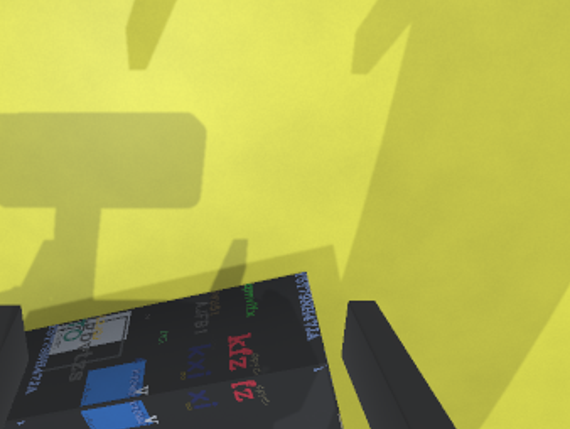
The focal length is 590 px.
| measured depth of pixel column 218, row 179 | 20.0 cm. |
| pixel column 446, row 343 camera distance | 24.9 cm. |
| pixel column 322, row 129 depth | 19.5 cm. |
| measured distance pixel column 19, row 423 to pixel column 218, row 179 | 10.6 cm. |
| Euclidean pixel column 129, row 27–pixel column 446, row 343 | 17.2 cm. |
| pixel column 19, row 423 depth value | 18.4 cm. |
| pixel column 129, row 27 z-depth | 17.1 cm. |
